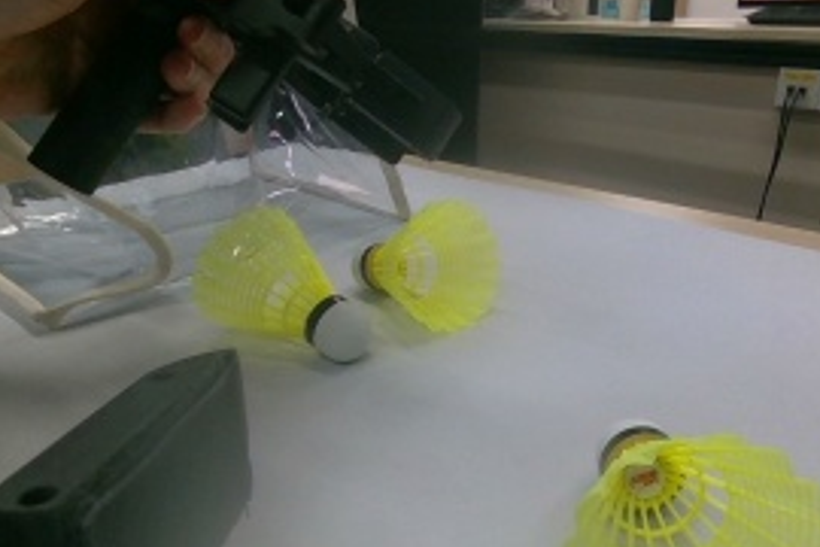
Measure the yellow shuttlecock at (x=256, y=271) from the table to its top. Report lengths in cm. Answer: Its top is 5.4 cm up.
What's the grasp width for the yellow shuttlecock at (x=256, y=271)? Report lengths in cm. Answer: Around 4.7 cm across.
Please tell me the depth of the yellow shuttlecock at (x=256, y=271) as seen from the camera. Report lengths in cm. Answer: Around 29.6 cm.
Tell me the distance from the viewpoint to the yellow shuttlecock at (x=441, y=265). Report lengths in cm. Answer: The camera is 35.0 cm from the yellow shuttlecock at (x=441, y=265).
